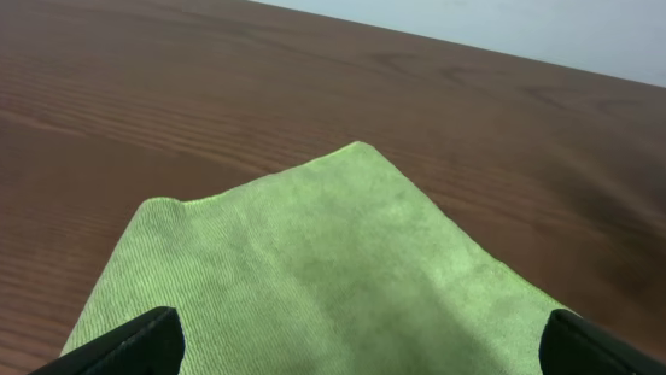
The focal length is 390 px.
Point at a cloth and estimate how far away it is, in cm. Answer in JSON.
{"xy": [351, 309], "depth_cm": 24.9}
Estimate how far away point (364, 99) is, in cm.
42.3
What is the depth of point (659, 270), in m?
0.310
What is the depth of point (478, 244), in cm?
30.4
